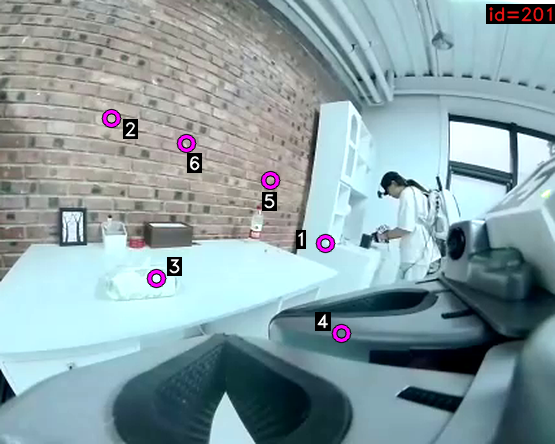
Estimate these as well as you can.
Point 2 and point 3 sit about 69cm from each other.
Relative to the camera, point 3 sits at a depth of 37cm.
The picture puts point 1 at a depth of 156cm.
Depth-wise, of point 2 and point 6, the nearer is point 2.
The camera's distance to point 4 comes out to 8cm.
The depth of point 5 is 136cm.
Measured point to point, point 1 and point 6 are 121cm apart.
